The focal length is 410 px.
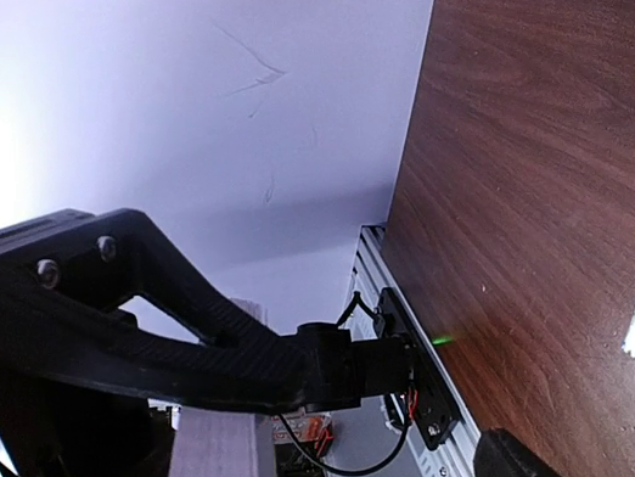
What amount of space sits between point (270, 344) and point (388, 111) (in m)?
0.46

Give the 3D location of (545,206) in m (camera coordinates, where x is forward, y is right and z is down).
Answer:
(0.249, 0.154, -0.022)

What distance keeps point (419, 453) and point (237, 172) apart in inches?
15.80

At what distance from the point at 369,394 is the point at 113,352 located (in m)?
0.37

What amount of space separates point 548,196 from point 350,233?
1.197 ft

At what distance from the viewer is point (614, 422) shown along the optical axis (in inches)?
7.08

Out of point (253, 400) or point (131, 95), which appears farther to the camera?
point (131, 95)

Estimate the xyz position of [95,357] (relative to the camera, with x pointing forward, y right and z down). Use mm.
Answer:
(72, -45, 24)

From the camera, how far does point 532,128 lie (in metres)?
0.26

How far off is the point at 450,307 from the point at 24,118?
0.54m

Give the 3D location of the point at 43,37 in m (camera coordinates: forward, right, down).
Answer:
(0.365, -0.319, -0.230)

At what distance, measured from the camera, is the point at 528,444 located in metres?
0.25

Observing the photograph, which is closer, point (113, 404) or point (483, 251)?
point (113, 404)

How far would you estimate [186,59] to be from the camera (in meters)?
0.42

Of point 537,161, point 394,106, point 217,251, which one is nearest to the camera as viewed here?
point 537,161

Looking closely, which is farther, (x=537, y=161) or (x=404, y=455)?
(x=404, y=455)

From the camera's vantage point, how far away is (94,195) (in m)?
0.49

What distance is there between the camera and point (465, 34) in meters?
0.33

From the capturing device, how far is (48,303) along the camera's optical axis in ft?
0.24

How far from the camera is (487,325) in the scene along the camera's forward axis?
313 mm

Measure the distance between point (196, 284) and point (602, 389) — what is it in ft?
0.76

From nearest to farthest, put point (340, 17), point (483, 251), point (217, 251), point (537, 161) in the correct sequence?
1. point (537, 161)
2. point (483, 251)
3. point (340, 17)
4. point (217, 251)

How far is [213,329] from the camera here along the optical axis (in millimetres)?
94
